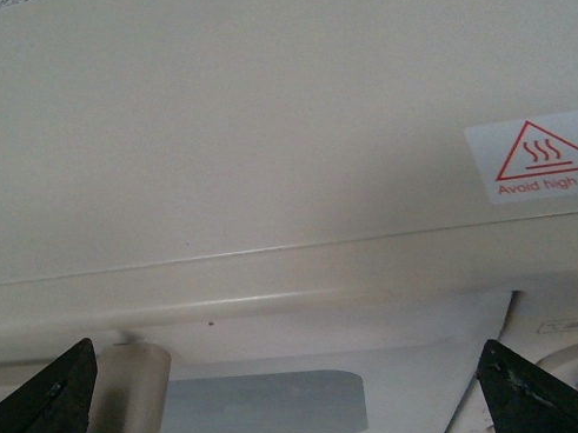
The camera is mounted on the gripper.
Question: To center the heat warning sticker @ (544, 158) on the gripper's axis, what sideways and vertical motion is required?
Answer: 2.1 inches right and 1.5 inches up.

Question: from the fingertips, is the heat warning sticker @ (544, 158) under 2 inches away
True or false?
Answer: False.

